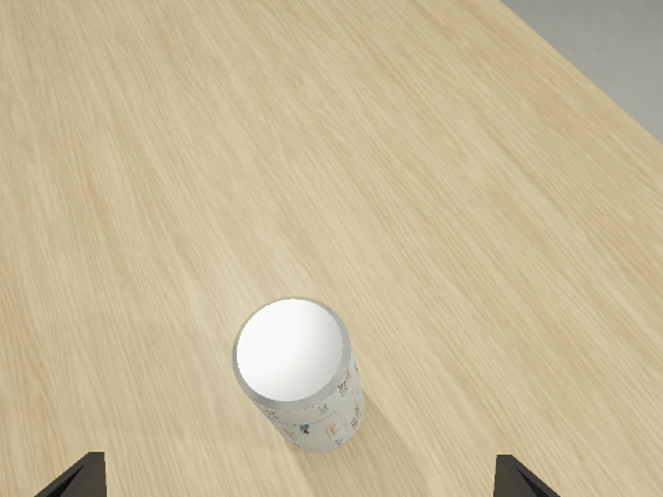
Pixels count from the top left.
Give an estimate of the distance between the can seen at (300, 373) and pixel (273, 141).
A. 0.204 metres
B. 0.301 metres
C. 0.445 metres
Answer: B
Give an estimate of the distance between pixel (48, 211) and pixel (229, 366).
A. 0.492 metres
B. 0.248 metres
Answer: B
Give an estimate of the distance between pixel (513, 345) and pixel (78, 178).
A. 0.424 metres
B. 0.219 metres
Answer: A
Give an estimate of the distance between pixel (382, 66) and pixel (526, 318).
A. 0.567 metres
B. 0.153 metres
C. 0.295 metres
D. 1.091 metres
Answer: C
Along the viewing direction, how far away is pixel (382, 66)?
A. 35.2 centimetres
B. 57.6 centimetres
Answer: B
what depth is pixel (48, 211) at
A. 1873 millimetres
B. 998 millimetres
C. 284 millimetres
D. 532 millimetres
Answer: D
